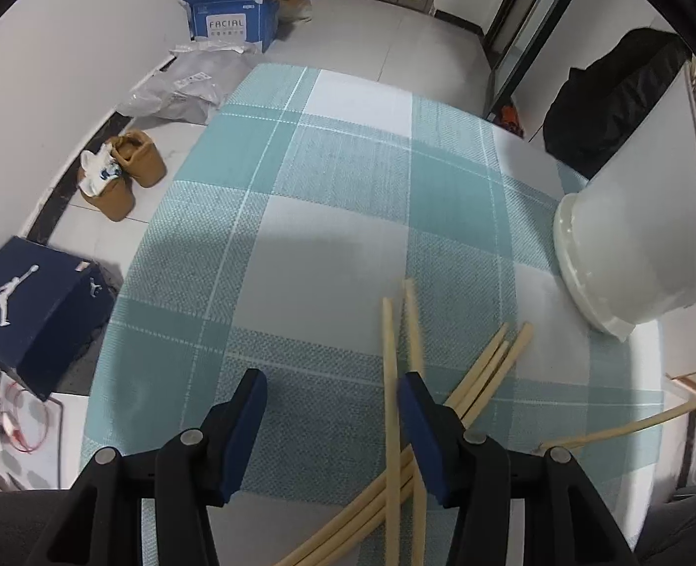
Which one is less deep in the scene, the surface at 548,215 or the surface at 550,455? Answer: the surface at 550,455
Which one is less deep in the scene, the surface at 531,362 or the surface at 150,263? Answer: the surface at 150,263
Compute the depth of the surface at 556,424 in camera coordinates. Answer: ~13.7 centimeters
How much distance separates the camera from the surface at 313,301? Answer: ~13.7 centimeters
What depth would a depth sensor at the camera report for the surface at 454,376? Answer: ~13.6 centimeters
